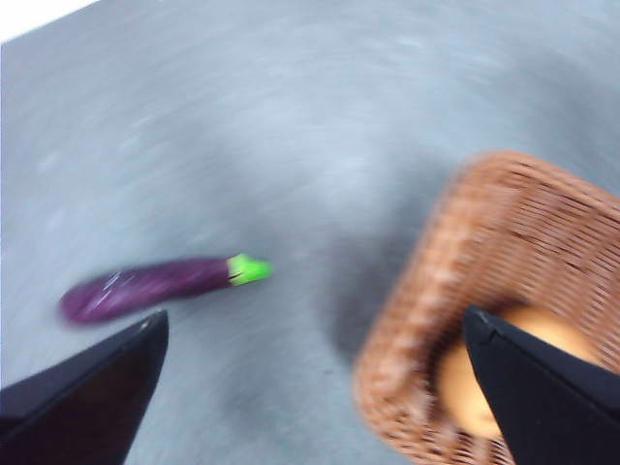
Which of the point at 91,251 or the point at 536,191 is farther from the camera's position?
the point at 91,251

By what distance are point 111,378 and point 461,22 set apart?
554 mm

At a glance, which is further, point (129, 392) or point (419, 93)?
point (419, 93)

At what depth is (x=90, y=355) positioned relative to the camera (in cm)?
9.5

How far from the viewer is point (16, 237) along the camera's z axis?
16.74 inches

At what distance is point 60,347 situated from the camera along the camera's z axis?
0.380m

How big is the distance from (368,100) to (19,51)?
42.3 cm

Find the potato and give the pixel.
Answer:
[459,387]

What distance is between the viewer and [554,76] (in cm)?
48.1

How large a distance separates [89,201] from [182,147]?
0.347ft

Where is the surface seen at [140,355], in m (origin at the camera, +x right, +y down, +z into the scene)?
(-0.041, 0.028, 0.103)

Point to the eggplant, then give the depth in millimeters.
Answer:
(156, 289), 365 millimeters

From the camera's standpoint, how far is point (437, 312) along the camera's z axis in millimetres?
351

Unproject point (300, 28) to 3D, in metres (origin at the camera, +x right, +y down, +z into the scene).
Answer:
(-0.020, -0.246, 0.530)

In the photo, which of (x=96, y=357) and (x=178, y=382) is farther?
(x=178, y=382)

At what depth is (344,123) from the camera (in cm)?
46.8

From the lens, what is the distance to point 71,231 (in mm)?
426

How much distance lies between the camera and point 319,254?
40.8 centimetres

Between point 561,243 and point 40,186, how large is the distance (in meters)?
0.492
